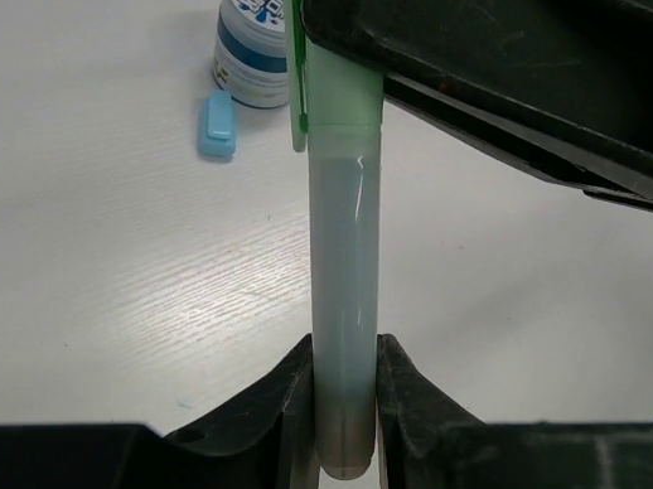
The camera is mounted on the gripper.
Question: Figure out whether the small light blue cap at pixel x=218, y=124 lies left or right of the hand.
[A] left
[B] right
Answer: [A] left

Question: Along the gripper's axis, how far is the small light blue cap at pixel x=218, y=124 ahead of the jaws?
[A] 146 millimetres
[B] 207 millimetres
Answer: [B] 207 millimetres

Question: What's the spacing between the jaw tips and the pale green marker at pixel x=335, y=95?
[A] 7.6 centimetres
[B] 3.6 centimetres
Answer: [A] 7.6 centimetres

